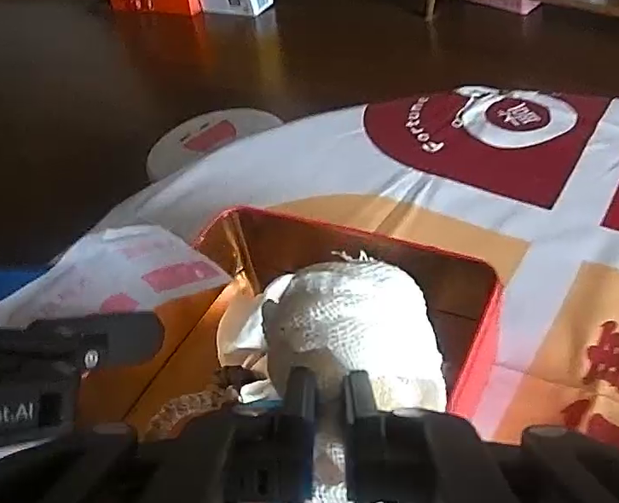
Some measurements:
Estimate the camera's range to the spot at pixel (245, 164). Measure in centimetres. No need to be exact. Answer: Roughly 56 centimetres.
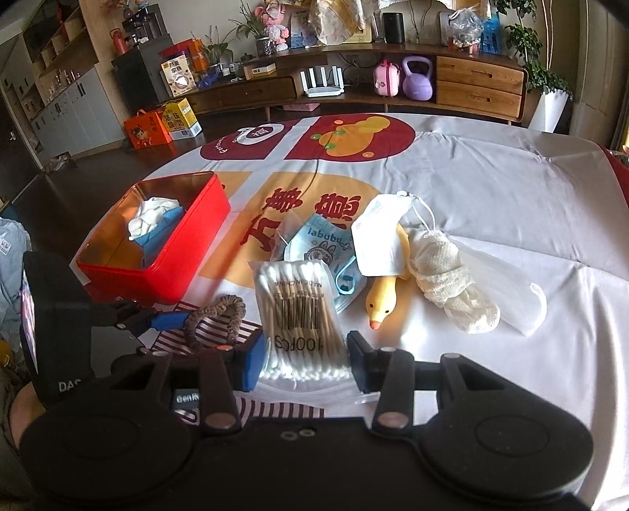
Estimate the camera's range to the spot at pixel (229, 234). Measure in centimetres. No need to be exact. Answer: Roughly 38 centimetres.
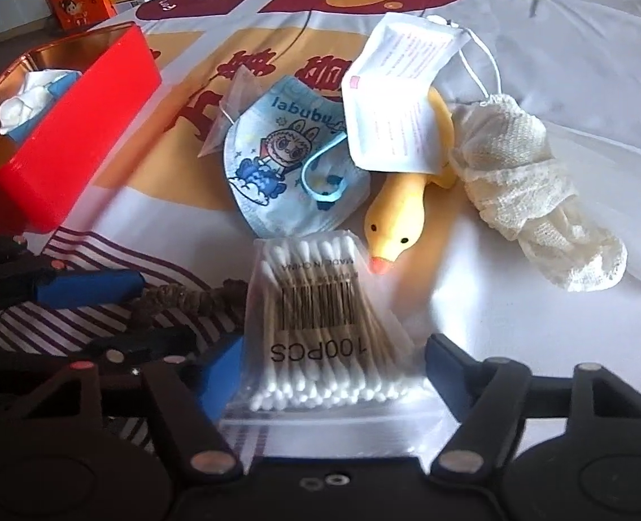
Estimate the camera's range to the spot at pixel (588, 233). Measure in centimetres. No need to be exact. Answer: Roughly 16 centimetres.
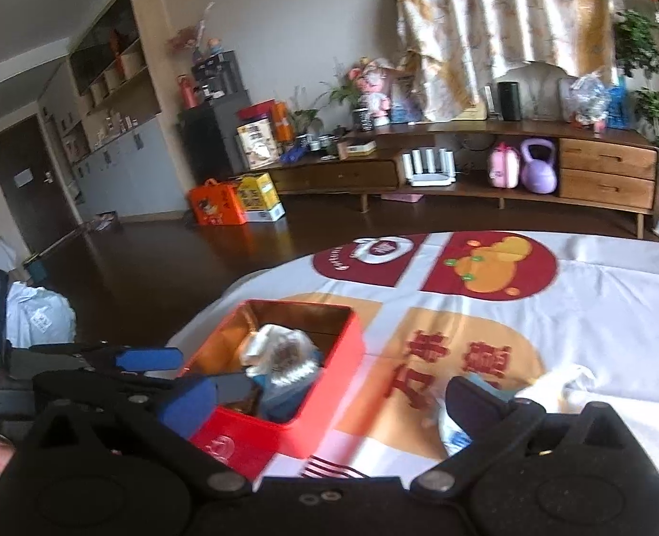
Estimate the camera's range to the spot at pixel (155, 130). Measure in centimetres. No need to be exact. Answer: Roughly 261 centimetres.
